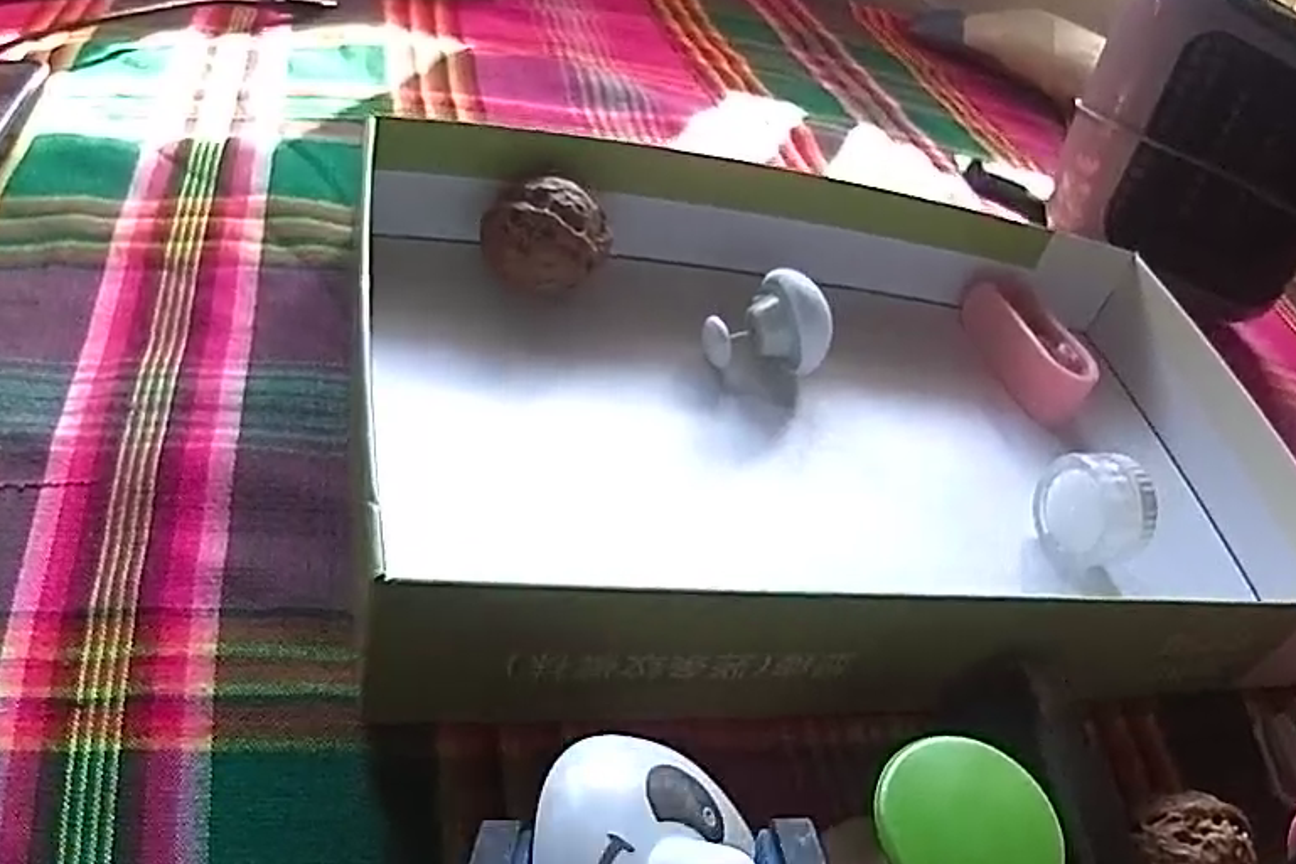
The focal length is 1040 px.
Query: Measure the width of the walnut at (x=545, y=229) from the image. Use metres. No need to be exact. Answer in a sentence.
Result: The width of the walnut at (x=545, y=229) is 0.03 metres.
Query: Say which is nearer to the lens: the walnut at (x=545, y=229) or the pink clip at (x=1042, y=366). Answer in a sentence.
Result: In the depth comparison of the walnut at (x=545, y=229) and the pink clip at (x=1042, y=366), the closer one is the walnut.
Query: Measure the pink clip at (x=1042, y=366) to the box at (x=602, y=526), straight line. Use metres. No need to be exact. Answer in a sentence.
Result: The Euclidean distance from the pink clip at (x=1042, y=366) to the box at (x=602, y=526) measures 0.14 metres.
